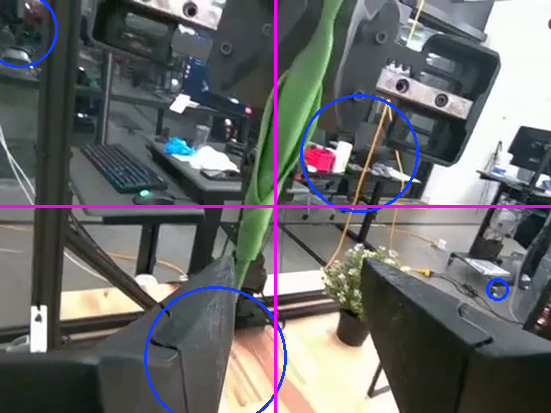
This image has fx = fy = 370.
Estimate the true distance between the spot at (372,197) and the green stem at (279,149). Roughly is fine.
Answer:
The actual distance between the spot at (372,197) and the green stem at (279,149) is close to 349 centimeters.
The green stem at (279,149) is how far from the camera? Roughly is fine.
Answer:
From the viewpoint of this photo, the green stem at (279,149) is 11 centimeters away.
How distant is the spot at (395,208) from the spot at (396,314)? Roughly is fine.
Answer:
The segment joining the spot at (396,314) and the spot at (395,208) has a length of 505 centimeters.
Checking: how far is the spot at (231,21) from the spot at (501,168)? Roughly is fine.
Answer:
The actual distance between the spot at (231,21) and the spot at (501,168) is close to 376 centimeters.
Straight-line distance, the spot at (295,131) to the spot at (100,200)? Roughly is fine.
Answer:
Going straight from the spot at (295,131) to the spot at (100,200) covers 107 centimeters.
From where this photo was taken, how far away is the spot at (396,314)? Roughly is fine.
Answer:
From the viewpoint of this photo, the spot at (396,314) is 8 centimeters away.
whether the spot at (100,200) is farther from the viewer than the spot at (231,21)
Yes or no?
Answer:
yes
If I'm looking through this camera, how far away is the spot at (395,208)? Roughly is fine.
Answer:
The spot at (395,208) is at a depth of 489 centimeters.
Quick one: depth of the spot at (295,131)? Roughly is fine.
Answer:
The image puts the spot at (295,131) at a depth of 11 centimeters.
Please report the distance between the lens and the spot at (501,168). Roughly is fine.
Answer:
From where the picture was taken, the spot at (501,168) is about 331 centimeters away.
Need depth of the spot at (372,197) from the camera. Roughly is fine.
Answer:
The spot at (372,197) lies at roughly 348 centimeters from the camera.
